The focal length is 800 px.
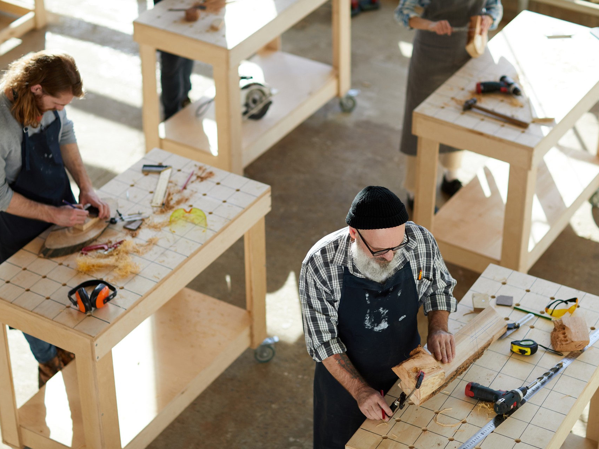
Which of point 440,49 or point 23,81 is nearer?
point 23,81

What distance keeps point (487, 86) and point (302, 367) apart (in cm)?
173

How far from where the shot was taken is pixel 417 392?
2552mm

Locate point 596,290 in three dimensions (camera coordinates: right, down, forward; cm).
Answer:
(163, 36, 437)

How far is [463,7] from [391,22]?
8.74ft

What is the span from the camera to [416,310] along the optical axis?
9.28ft

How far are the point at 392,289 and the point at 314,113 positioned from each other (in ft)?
11.5

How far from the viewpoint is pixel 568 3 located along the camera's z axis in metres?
6.68

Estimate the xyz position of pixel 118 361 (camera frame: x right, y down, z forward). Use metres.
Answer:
(-0.85, 0.64, 3.72)

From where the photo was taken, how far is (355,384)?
2662 mm

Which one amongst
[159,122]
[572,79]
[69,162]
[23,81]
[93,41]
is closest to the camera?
[23,81]

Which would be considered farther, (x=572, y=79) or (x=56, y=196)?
(x=572, y=79)

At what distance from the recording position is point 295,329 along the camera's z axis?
420 cm

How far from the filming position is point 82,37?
22.0 ft

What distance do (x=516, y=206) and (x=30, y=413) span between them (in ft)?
8.01

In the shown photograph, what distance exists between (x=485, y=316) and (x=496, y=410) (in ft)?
1.40

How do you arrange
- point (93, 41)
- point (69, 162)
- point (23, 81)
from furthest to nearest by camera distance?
1. point (93, 41)
2. point (69, 162)
3. point (23, 81)

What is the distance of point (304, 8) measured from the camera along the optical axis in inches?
198

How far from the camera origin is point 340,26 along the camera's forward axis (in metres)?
5.64

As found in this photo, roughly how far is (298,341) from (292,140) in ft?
6.49

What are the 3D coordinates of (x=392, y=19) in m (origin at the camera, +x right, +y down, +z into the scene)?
(0.83, -1.82, 7.05)

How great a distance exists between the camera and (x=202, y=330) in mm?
3881

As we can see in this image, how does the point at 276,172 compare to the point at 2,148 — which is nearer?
the point at 2,148
